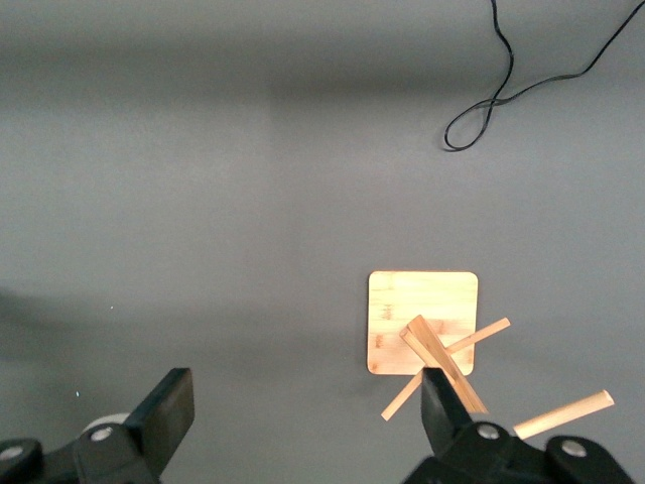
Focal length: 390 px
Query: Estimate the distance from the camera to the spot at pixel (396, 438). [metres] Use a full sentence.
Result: The range from the camera to the spot at pixel (396, 438) is 0.619 meters.
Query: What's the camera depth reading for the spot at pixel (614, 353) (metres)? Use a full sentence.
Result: The distance from the camera to the spot at pixel (614, 353) is 0.591 meters.
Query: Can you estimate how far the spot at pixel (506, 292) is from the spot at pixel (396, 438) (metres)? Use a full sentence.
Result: The distance separating the spot at pixel (396, 438) and the spot at pixel (506, 292) is roughly 0.287 meters.
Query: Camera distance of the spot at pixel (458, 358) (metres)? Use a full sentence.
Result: The camera's distance to the spot at pixel (458, 358) comes out to 0.589 meters.
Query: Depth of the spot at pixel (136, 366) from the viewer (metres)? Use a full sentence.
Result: From where the picture was taken, the spot at pixel (136, 366) is about 0.623 meters away.
